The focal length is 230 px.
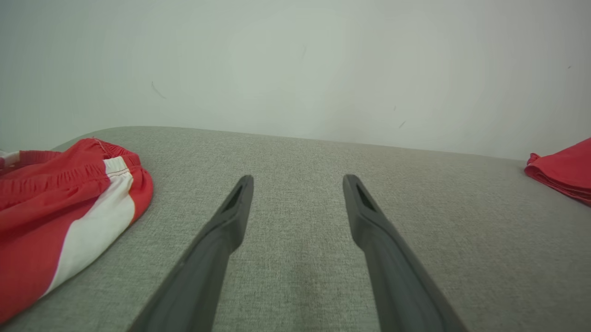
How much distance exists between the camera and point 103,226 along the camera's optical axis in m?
0.147

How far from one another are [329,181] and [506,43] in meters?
0.532

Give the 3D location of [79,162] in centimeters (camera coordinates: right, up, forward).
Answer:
(-20.1, -0.3, 20.7)

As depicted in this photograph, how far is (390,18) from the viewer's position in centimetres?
42.1

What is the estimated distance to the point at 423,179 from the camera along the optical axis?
0.268m

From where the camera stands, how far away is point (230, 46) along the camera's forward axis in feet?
1.423

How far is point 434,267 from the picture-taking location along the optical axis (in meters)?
0.158

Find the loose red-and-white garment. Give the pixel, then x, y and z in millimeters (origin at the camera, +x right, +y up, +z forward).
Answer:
[69, 216], at (-151, -39, 146)

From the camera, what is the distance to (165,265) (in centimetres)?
14.2

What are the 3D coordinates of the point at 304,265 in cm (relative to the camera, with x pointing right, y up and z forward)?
(0.8, -7.2, 15.0)

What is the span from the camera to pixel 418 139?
0.540m

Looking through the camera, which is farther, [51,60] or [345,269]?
[51,60]

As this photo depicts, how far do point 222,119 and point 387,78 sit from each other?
0.366m

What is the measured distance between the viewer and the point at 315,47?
439 millimetres

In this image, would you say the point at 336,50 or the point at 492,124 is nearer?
the point at 336,50

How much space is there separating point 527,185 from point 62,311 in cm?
48.7

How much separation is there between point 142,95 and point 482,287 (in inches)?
23.42

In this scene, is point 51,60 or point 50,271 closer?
point 50,271
